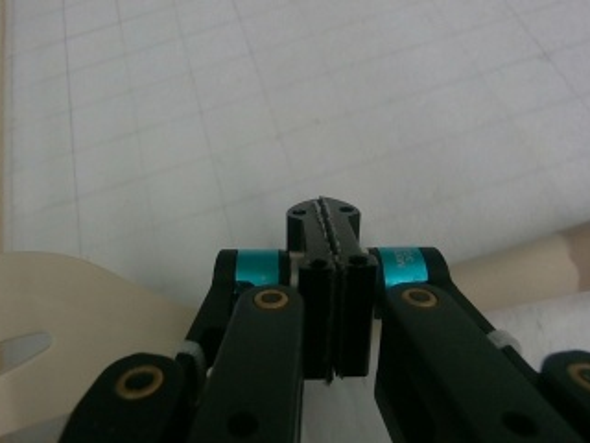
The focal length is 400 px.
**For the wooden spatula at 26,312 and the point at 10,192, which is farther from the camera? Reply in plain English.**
The point at 10,192 is the more distant one.

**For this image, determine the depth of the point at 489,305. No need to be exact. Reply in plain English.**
The depth is 94 mm.

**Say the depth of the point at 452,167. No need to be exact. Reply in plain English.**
124 mm from the camera.

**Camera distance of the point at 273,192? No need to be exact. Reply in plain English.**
It's about 125 mm away.

